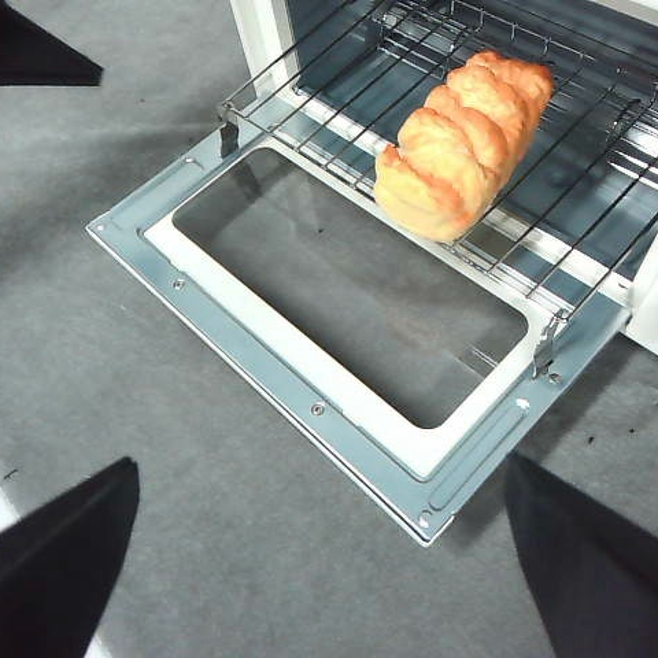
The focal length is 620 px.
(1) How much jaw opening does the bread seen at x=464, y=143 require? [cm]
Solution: Around 5.6 cm.
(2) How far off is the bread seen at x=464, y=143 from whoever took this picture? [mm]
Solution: Around 293 mm.
